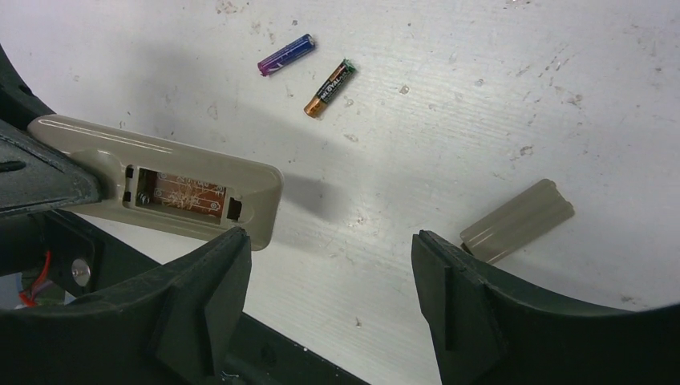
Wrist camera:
- The point at (232, 158) is how far from the camera?
Options: 0.33 metres | 0.18 metres
- 0.18 metres
- Estimate how far the point at (623, 326) lies from the point at (232, 158) in the physical scene.
Options: 0.17 metres | 0.04 metres | 0.09 metres | 0.02 metres
- 0.17 metres
- What depth would a depth sensor at the camera report for the point at (374, 272)?
Options: 0.70 metres | 0.40 metres | 0.23 metres | 0.13 metres
- 0.23 metres
- Would the point at (74, 179) be more than 0.3 metres from the camera in this shot?
Options: Yes | No
- No
- Hey, which is nearer the camera, the point at (389, 344) or the point at (623, 326)?
Options: the point at (623, 326) | the point at (389, 344)
- the point at (623, 326)
